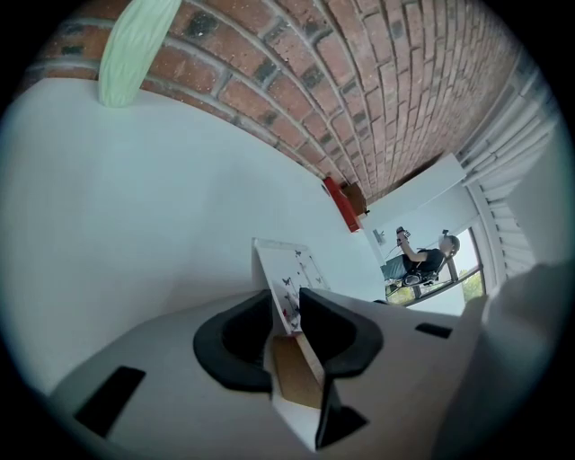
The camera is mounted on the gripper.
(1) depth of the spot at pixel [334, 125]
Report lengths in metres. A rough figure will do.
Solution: Around 0.30 metres.
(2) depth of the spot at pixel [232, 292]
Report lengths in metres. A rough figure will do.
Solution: Around 0.09 metres.
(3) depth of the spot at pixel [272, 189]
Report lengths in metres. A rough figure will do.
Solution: Around 0.21 metres.
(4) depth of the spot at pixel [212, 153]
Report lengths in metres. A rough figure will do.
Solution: Around 0.14 metres.
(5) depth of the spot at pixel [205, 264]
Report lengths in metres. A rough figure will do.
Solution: Around 0.09 metres.
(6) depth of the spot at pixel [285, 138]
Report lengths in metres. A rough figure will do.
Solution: Around 0.29 metres.
